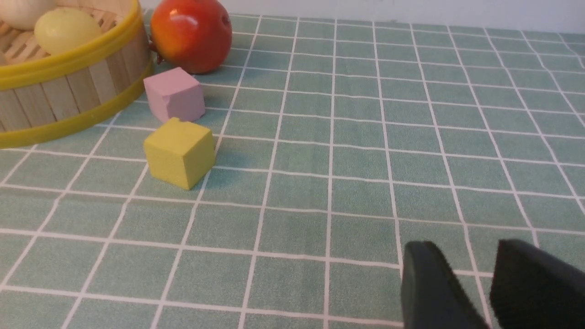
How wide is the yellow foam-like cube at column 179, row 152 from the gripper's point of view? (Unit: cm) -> 5.3 cm
